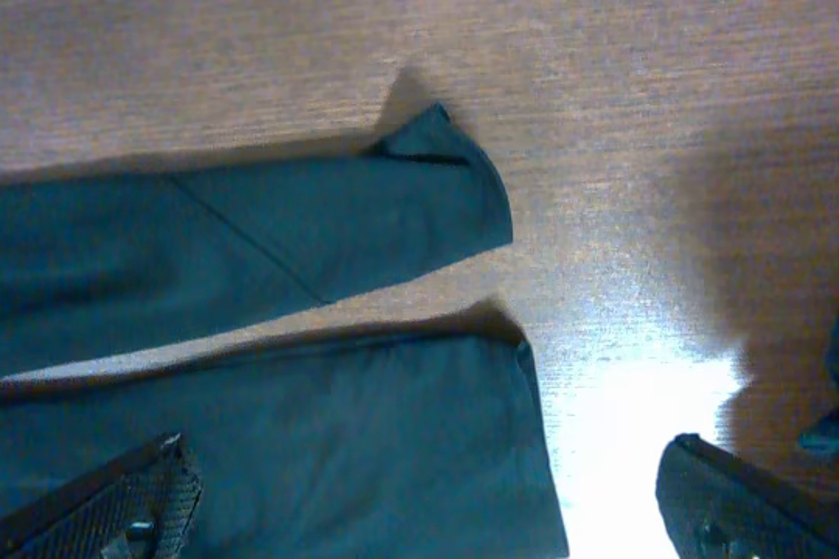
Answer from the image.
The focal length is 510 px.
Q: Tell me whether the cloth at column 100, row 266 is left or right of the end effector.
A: The answer is left.
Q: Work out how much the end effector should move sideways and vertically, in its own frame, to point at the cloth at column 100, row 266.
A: Shift 0.163 m left and 0.027 m down.
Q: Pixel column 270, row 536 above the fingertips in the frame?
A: No.
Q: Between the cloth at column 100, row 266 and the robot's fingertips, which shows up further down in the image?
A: In the image, the robot's fingertips appear further down.
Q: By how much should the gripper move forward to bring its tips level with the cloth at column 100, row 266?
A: 0.155 m ahead.
